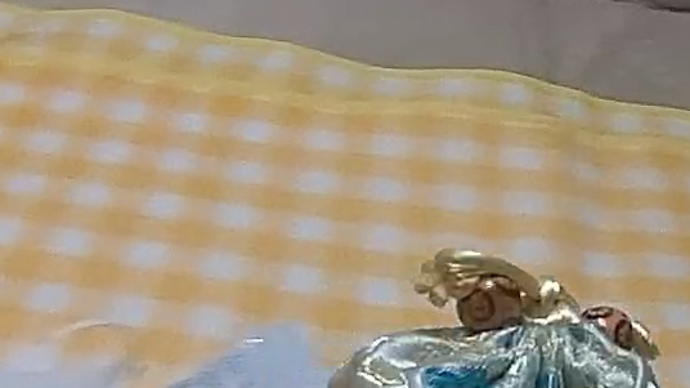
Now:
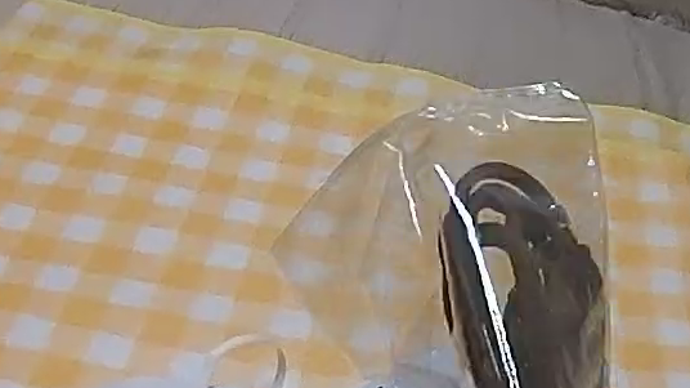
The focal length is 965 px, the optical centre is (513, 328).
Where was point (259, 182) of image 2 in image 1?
[111, 165]
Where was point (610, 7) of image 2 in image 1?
out of view
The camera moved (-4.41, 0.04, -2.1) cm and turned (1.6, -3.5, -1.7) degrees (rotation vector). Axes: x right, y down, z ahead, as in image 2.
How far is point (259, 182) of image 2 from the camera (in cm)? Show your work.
Same point in image 1: (111, 165)
Lens distortion: too large to triangulate
Depth: about 51.4 cm
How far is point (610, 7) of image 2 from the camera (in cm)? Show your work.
Same point in image 1: out of view, so can't triangulate
Depth: about 78.0 cm
